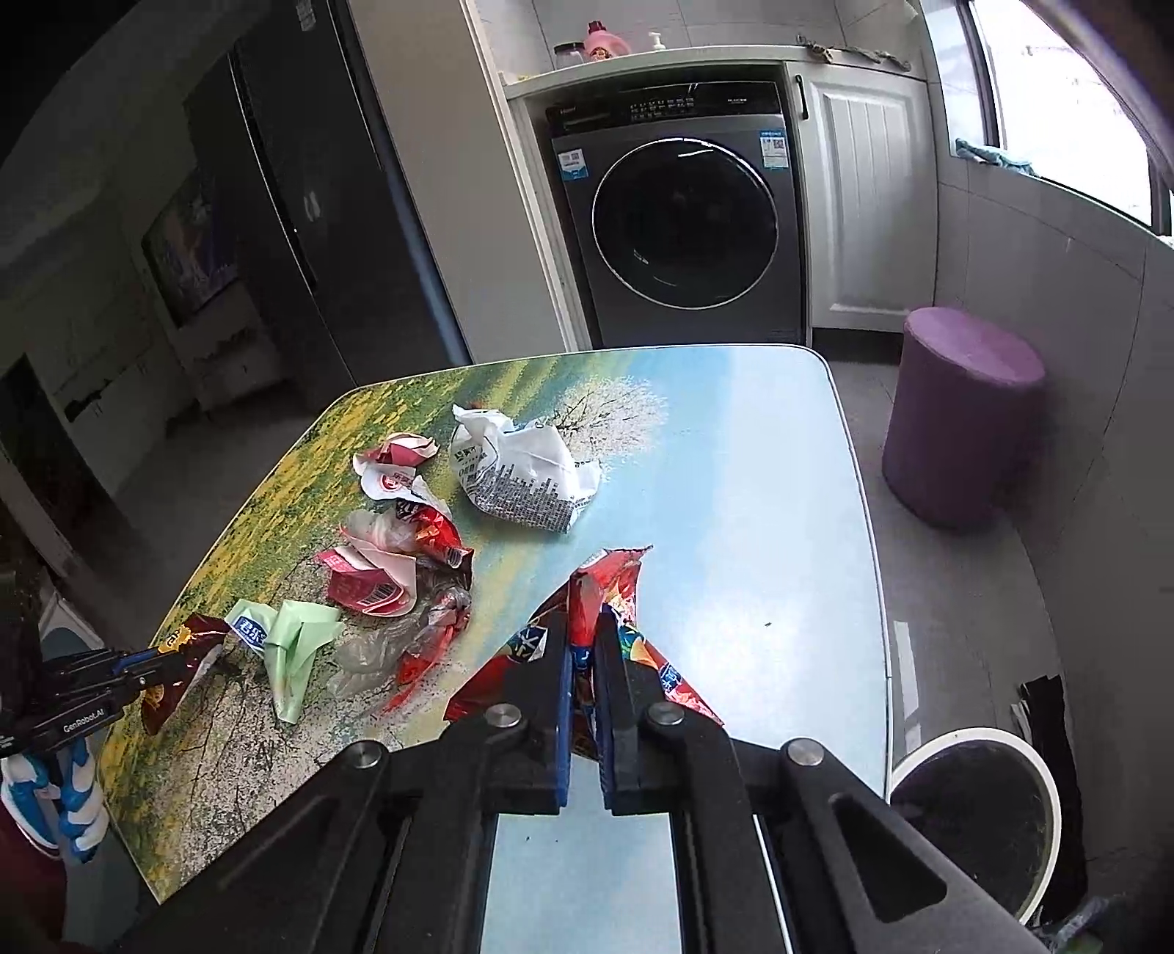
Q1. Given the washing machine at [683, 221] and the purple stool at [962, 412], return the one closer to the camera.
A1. The purple stool.

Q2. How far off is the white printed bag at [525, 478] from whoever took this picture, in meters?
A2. Approx. 0.265 meters.

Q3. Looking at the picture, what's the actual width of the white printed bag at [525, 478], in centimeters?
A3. Approx. 6.1 centimeters.

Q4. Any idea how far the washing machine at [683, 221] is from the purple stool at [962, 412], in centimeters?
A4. Approx. 79.8 centimeters.

